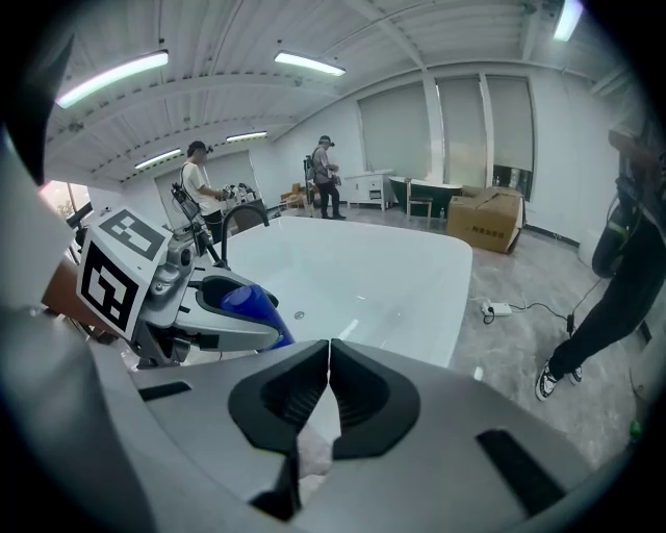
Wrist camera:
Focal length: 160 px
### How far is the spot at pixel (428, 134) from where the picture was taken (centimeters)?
Roughly 227.2 cm.

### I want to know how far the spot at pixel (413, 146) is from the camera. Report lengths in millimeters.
Roughly 2590 mm.

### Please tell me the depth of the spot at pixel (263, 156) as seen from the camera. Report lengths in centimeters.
Roughly 487.0 cm.

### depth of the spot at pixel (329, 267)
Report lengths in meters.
Roughly 1.189 m.

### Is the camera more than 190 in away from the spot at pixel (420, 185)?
No.

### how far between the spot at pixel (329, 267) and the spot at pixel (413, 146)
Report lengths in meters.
Roughly 3.281 m.

